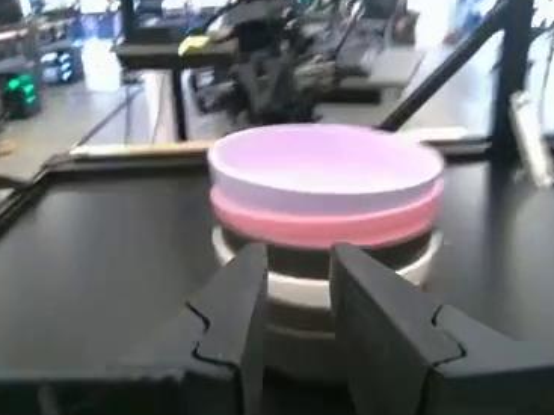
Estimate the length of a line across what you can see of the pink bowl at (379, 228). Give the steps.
True span: about 13.1 cm
Edges: (220, 219), (437, 212)
Span in pixels = sqrt((437 - 220)^2 + (219 - 212)^2) = 217 px
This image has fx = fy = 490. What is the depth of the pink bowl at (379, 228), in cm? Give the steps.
Distance from the camera = focal length * true span / span in pixels = 490 * 13.1 / 217 = 29.6 cm
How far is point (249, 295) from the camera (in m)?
0.08
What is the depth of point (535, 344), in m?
0.38
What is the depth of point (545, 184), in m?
0.66
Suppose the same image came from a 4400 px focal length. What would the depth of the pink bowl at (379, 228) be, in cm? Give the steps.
Distance from the camera = focal length * true span / span in pixels = 4400 * 13.1 / 217 = 265.6 cm
